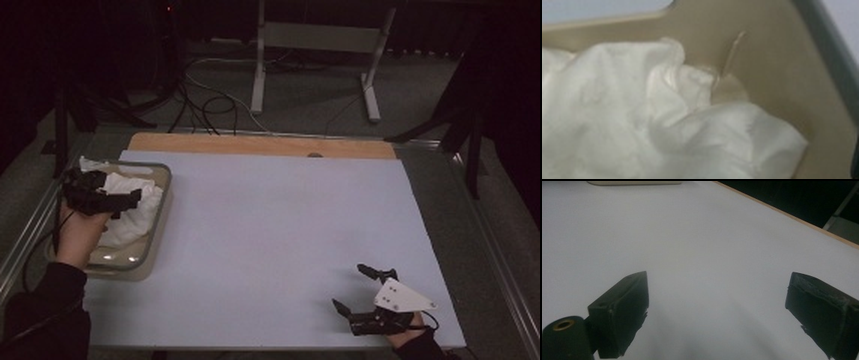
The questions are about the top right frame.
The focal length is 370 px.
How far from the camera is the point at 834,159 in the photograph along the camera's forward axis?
0.585 ft

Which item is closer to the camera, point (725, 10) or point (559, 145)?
point (559, 145)

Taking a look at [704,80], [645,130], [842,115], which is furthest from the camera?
[704,80]

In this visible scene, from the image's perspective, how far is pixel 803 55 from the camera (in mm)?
188

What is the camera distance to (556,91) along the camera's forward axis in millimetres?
183

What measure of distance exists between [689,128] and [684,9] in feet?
0.217

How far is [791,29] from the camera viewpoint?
19.3cm

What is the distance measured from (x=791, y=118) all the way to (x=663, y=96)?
6.8cm

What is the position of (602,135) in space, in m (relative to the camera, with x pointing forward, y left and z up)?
(0.184, 0.050, -0.024)

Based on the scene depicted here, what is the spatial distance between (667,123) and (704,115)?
21mm

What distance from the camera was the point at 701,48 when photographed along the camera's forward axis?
23.0 centimetres

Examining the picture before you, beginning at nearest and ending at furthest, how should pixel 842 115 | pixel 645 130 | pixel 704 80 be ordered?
pixel 842 115 → pixel 645 130 → pixel 704 80

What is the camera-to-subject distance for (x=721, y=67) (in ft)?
0.795

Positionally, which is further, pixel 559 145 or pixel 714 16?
pixel 714 16

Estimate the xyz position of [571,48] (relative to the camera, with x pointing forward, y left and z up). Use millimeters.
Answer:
(201, 73, 23)

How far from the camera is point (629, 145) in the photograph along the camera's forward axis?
18.7 cm

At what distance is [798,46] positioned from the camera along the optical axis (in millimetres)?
190

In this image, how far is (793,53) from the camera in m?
0.195

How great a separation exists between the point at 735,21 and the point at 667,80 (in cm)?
5.1

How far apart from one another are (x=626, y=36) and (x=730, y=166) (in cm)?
9.1

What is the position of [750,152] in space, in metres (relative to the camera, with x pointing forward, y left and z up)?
(0.190, -0.024, -0.031)

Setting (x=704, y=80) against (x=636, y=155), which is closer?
(x=636, y=155)

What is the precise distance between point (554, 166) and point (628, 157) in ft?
0.121
